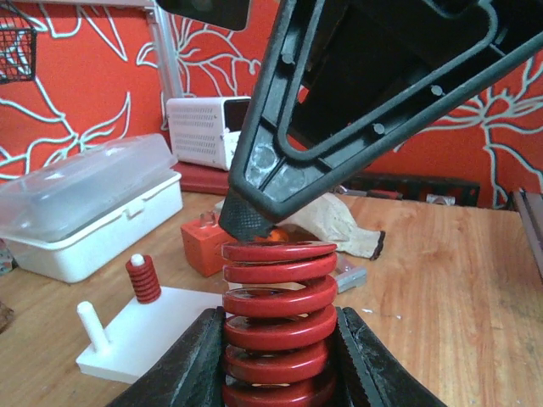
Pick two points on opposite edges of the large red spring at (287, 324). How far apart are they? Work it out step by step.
Actual span ≈ 2.7 cm
Opposite edges: (225, 324), (335, 324)
Apparent span = 335 - 225 = 110 px
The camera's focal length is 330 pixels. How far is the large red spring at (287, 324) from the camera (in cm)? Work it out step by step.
Depth = focal length · actual span / apparent span = 330 · 2.7 / 110 = 8.1 cm
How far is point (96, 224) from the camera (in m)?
0.470
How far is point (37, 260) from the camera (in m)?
0.464
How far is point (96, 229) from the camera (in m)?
0.470
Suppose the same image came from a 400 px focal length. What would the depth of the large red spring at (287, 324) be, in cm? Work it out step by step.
Depth = focal length · actual span / apparent span = 400 · 2.7 / 110 = 9.8 cm
